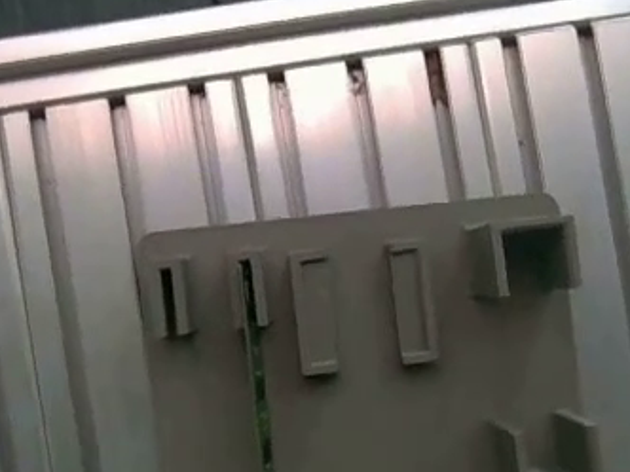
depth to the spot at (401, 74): 38.0 centimetres
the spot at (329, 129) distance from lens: 37.6 centimetres
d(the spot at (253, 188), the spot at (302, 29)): 8.5 centimetres
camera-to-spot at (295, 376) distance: 36.0 centimetres
